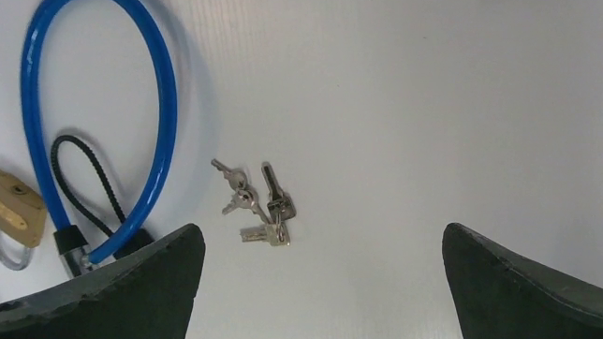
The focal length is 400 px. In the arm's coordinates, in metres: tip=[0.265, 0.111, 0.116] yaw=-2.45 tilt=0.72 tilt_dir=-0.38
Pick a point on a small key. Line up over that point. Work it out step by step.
Small key: at (236, 176)
Spot straight below the gripper: (392, 166)
Error right in the image ≈ -0.112 m
Error up in the image ≈ -0.015 m
Image right, in the arm's axes = (cos(yaw), sin(yaw)) = (cos(-2.45), sin(-2.45)) = (-0.770, -0.638)
Image up, in the arm's axes = (-sin(yaw), cos(yaw)) = (0.638, -0.770)
Move = error right × image right + error up × image up = -0.112 × (-0.770, -0.638) + (-0.015) × (0.638, -0.770) = (0.077, 0.083) m
Target = tip + move = (0.265, 0.111) + (0.077, 0.083) = (0.342, 0.194) m
Distance to move = √(0.077² + 0.083²) = 0.113 m
Lined up before moving (within 0.02 m)? 0.113 ≥ 0.02, so no
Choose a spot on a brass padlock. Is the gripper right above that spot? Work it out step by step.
Brass padlock: at (15, 209)
Spot straight below the gripper: (392, 166)
Error right in the image ≈ -0.348 m
Error up in the image ≈ -0.063 m
Image right, in the arm's axes = (cos(yaw), sin(yaw)) = (cos(-2.45), sin(-2.45)) = (-0.770, -0.638)
Image up, in the arm's axes = (-sin(yaw), cos(yaw)) = (0.638, -0.770)
Move = error right × image right + error up × image up = -0.348 × (-0.770, -0.638) + (-0.063) × (0.638, -0.770) = (0.228, 0.271) m
Target = tip + move = (0.265, 0.111) + (0.228, 0.271) = (0.493, 0.382) m
Distance to move = √(0.228² + 0.271²) = 0.354 m
Lined up (within 0.02 m)? 0.354 ≥ 0.02, so no
